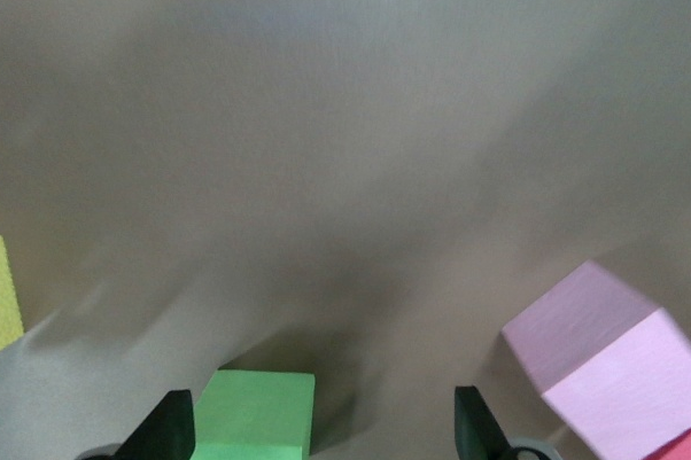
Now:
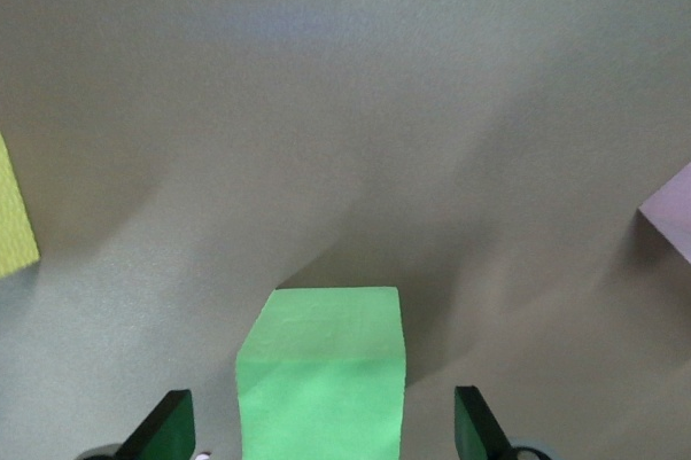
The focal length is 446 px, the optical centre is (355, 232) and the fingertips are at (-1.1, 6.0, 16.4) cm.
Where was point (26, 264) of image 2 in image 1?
[13, 341]
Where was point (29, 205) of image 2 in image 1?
[19, 291]
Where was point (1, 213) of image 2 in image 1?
out of view
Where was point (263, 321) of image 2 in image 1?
[202, 403]
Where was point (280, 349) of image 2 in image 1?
[211, 431]
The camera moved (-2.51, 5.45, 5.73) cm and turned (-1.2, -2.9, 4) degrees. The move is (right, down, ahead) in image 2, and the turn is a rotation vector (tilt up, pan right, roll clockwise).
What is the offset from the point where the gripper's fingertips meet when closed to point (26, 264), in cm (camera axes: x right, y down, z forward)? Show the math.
Same point in image 1: (13, 341)
Lens distortion: small
Corrected for the turn = (13, 341) rotated by (1.2, 2.9, -4) degrees = (57, 349)
Shift in y = 349 − 264 = 85 px
Pixels from centre = 349 − 232 = 117 px
Depth = (focal length × move down − pixels from centre × move ahead) ÷ shift = (446 × 5.45 − 117 × 5.73) ÷ 85 = (2430.7 − 670.41) ÷ 85 = 1760.29 ÷ 85 = 20.7 cm
Right of the camera = (x − centre x) × depth ÷ focal length = (26 − 355) × 20.7 ÷ 446 = -15.3 cm
Down from the camera = (y − centre y) × depth ÷ focal length = (264 − 232) × 20.7 ÷ 446 = 1.5 cm
From the fingertips = (right, down, depth) − fingertips = (-15.3, 1.5, 20.7) − (-1.1, 6.0, 16.4) = (-14.2, -4.5, 4.3) cm
Between the fingers? no
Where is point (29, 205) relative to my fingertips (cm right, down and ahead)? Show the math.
Same point in image 1: (19, 291)
Lens distortion: small
Corrected for the turn = (19, 291) rotated by (1.2, 2.9, -4) degrees = (58, 301)
Shift in y = 301 − 205 = 96 px
Pixels from centre = 301 − 232 = 69 px
Depth = (focal length × move down − pixels from centre × move ahead) ÷ shift = (446 × 5.45 − 69 × 5.73) ÷ 96 = (2430.7 − 395.37) ÷ 96 = 2035.33 ÷ 96 = 21.2 cm
Right of the camera ≈ -15.7 cm
Down from the camera ≈ -1.3 cm
From the fingertips = (right, down, depth) − fingertips = (-15.7, -1.3, 21.2) − (-1.1, 6.0, 16.4) = (-14.6, -7.3, 4.8) cm
Between the fingers? no
